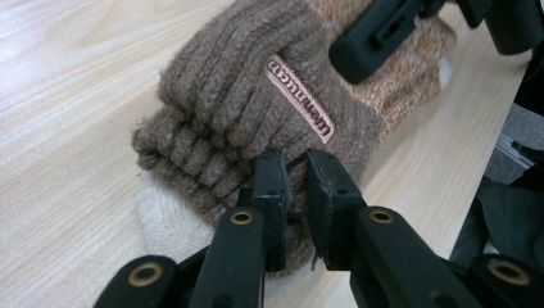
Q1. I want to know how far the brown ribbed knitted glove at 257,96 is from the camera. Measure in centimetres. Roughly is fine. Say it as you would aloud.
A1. ten centimetres

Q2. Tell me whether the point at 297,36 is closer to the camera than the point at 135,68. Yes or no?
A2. yes

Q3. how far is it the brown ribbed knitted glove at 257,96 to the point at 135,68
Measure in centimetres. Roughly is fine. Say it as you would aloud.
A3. eleven centimetres

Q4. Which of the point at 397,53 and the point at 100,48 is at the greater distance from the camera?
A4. the point at 100,48

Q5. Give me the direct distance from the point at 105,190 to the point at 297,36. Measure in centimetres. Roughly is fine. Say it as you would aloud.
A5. eleven centimetres

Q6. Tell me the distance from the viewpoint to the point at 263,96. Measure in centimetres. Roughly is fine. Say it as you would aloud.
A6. ten centimetres

